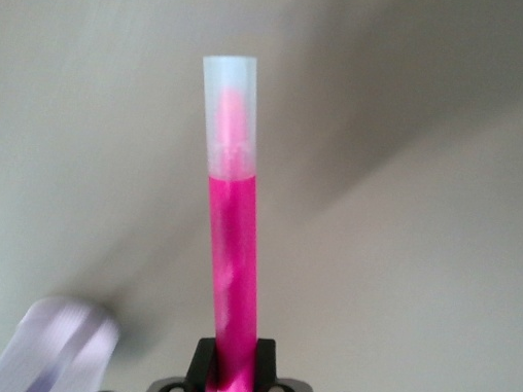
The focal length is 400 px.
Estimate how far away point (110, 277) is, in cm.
32.2
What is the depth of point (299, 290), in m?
0.324
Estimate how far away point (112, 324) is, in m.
0.346
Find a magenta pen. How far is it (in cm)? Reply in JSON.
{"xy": [229, 73], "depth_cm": 11.1}
